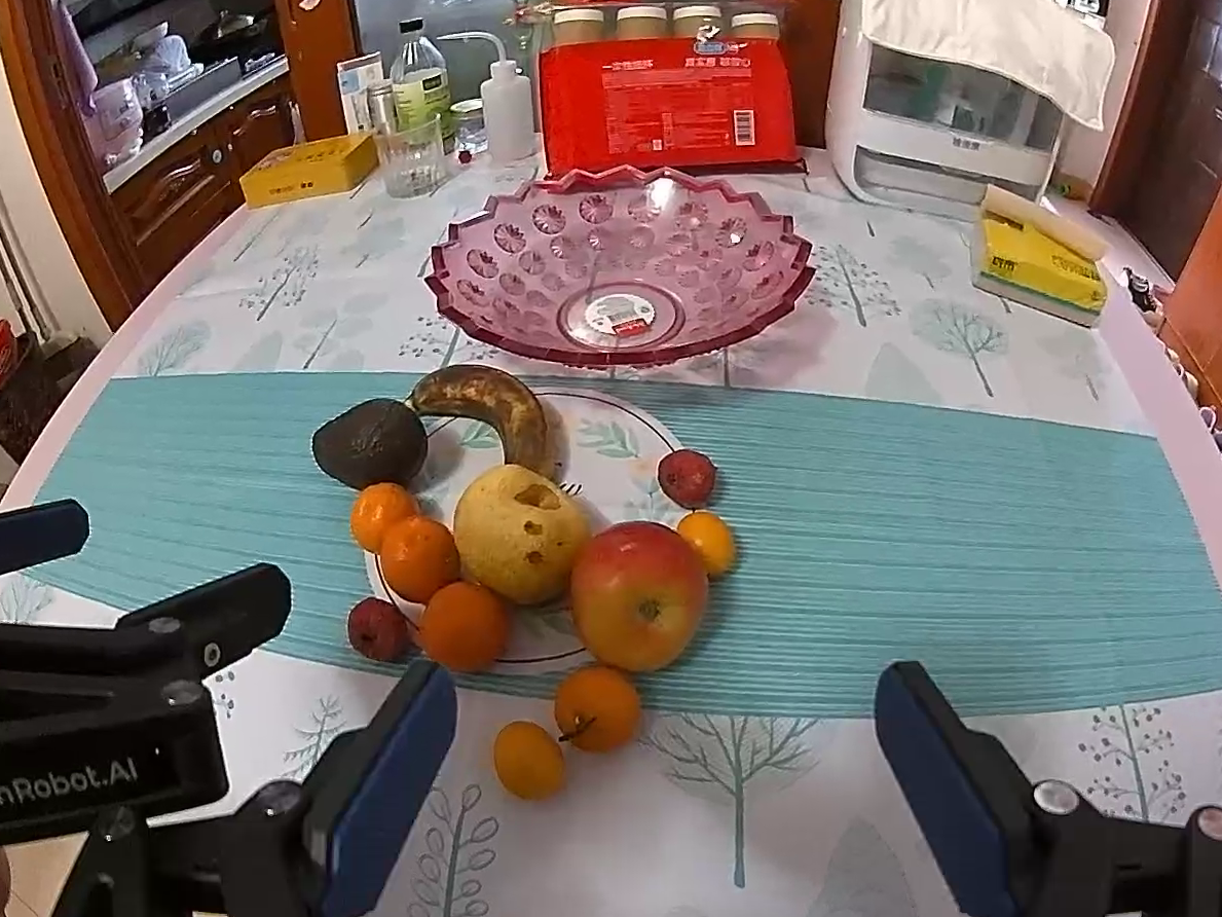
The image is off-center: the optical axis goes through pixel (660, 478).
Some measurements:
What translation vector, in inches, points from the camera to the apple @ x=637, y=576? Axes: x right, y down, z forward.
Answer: (-0.5, 1.4, 10.7)
